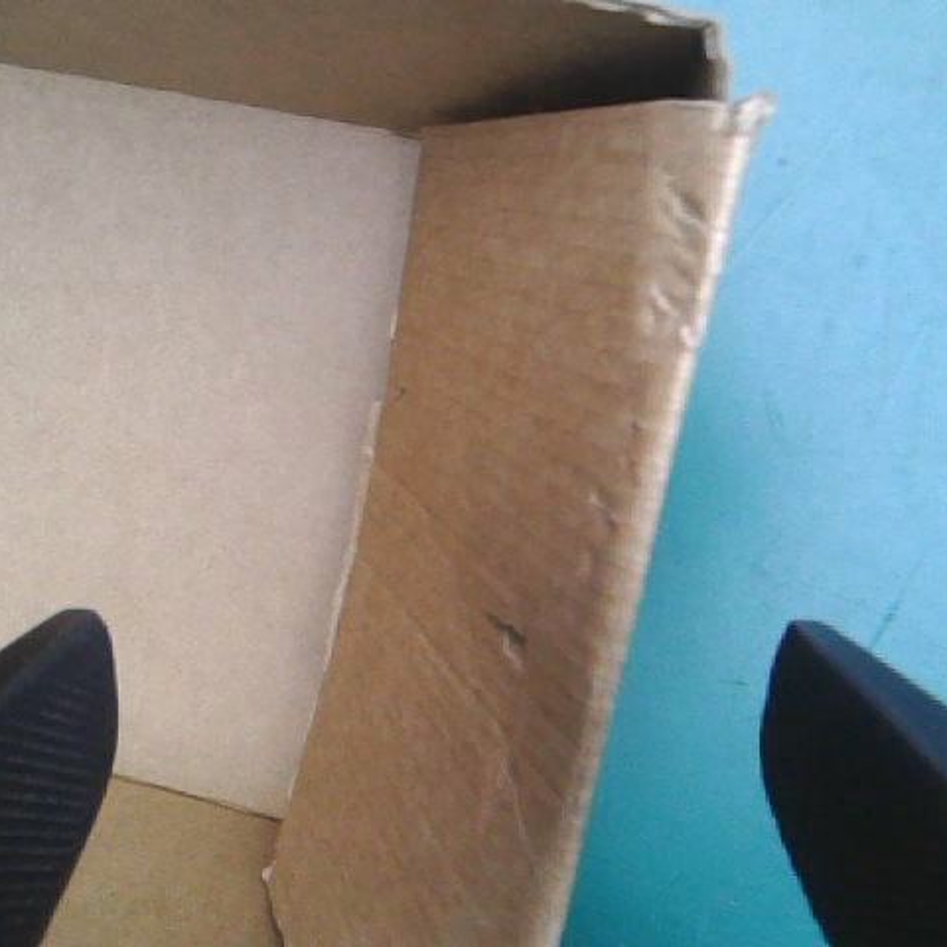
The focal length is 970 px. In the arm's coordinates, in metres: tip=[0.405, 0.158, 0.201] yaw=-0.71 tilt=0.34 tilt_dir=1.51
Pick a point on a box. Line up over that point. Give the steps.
Box: pixel (125, 373)
Going straight down, the gripper lands at: (535, 519)
Offset right in the picture: about -0.103 m
Offset up in the picture: about 0.033 m
Picture right, in the arm's axes = (cos(yaw), sin(yaw)) = (cos(-0.71), sin(-0.71)) = (0.758, -0.652)
Picture up, in the arm's axes = (-sin(yaw), cos(yaw)) = (0.652, 0.758)
Move = offset right * picture right + offset up * picture up = -0.103 * (0.758, -0.652) + 0.033 * (0.652, 0.758) = (-0.057, 0.092) m
Target = tip + move = (0.405, 0.158) + (-0.057, 0.092) = (0.348, 0.250) m
Length of the move = sqrt((-0.057)^2 + 0.092^2) = 0.108 m
Lined up before moving (within 0.02 m)? 0.108 >= 0.02, so no
